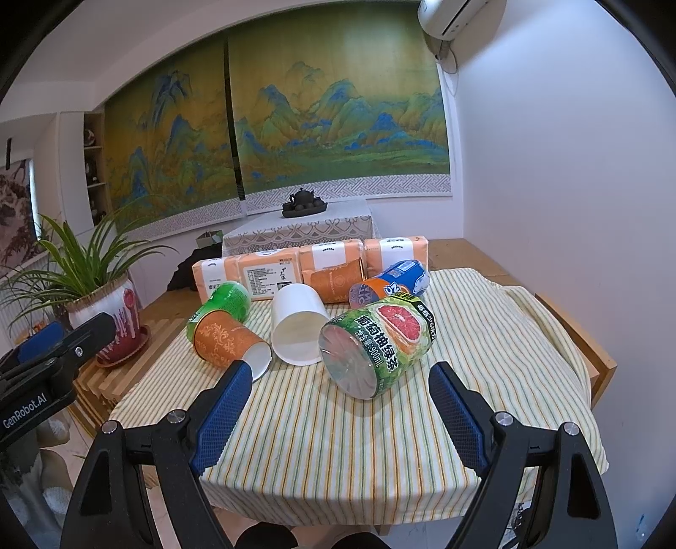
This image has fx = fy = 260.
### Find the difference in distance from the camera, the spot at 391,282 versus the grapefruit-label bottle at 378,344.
14.4 centimetres

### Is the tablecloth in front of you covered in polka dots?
No, it has stripes.

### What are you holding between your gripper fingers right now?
Nothing, the gripper is empty.

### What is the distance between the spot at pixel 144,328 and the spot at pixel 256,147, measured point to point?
158.2 centimetres

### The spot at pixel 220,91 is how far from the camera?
133.5 centimetres

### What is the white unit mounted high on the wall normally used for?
Cooling or heating the room.

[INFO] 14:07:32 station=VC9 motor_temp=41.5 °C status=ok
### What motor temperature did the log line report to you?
41.5 °C

